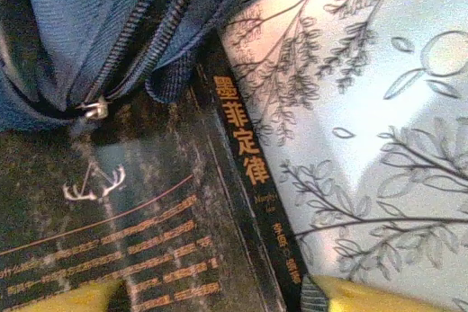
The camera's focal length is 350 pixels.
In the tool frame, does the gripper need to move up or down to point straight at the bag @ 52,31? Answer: up
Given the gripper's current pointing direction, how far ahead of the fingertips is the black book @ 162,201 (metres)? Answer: 0.034 metres
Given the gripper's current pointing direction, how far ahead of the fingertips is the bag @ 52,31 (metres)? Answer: 0.022 metres
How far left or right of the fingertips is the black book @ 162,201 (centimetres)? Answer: left 1.8 centimetres
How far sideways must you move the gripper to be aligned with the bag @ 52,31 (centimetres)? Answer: left 4.0 centimetres
